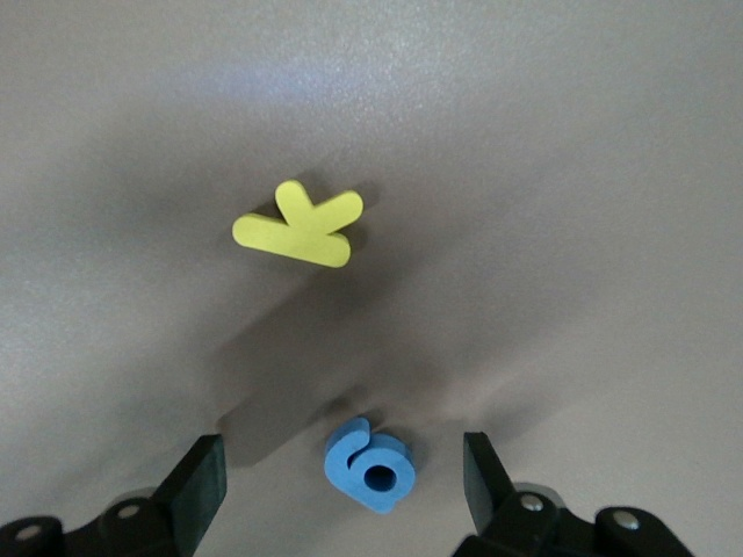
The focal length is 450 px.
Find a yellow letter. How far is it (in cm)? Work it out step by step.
Position in the image: (300, 226)
Endpoints: (288, 256), (304, 189)
Size in the image = √((304 - 288)² + (256 - 189)²) = 69 px
Actual size ≈ 1.9 cm
Depth = focal length · actual size / size in the image = 450 · 1.9 / 69 = 12.4 cm
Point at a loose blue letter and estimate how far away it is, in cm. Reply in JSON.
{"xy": [369, 468], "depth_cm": 14.9}
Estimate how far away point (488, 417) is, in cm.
15.4
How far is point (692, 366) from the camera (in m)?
0.156
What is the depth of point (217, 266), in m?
0.132
